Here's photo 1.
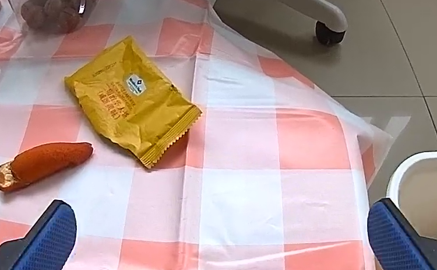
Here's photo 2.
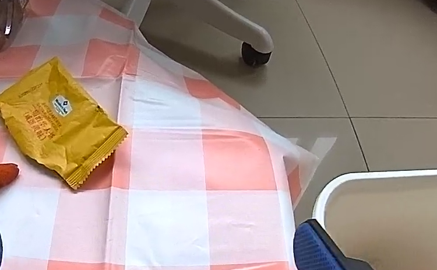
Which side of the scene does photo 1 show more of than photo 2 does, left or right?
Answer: left
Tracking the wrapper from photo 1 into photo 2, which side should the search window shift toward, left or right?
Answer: left
